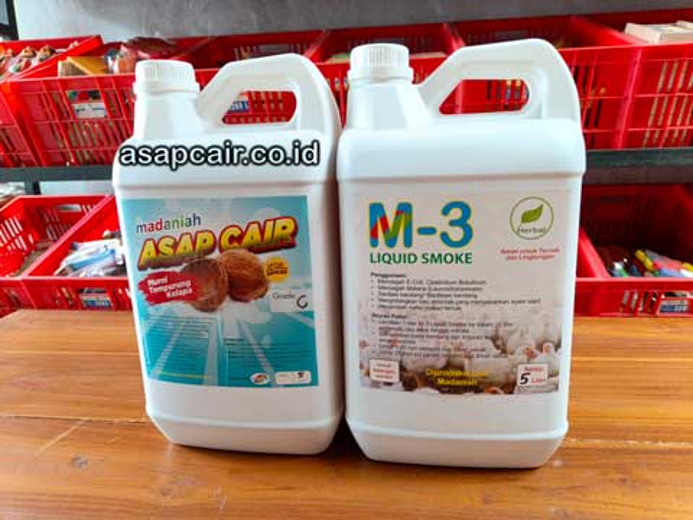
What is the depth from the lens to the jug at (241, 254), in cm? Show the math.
Edges: (231, 61), (234, 450)
Physical span across the view ≈ 35.2 cm
Span in the image = √((234 − 231)² + (450 − 61)²) = 389 px
Focal length ≈ 460 px
Depth = focal length × physical span / span in the image = 460 × 35.2 / 389 = 41.6 cm
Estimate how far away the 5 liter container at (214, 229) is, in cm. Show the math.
Edges: (232, 61), (237, 450)
Physical span across the view ≈ 35.2 cm
Span in the image = √((237 − 232)² + (450 − 61)²) = 389 px
Depth = focal length × physical span / span in the image = 460 × 35.2 / 389 = 41.6 cm
